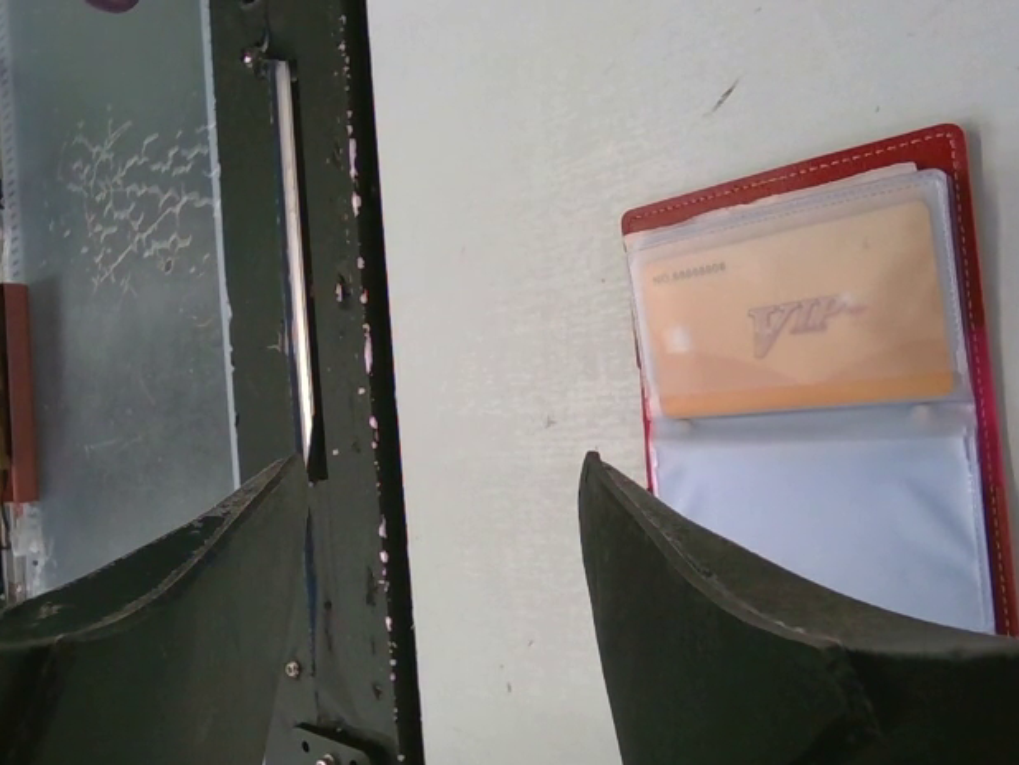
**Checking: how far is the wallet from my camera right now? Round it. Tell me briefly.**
Depth: 22 centimeters.

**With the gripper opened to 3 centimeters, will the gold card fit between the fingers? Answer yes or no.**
No.

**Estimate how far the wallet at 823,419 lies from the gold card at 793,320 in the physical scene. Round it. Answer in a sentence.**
It's about 3 centimeters.

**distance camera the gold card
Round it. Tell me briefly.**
Estimated at 22 centimeters.

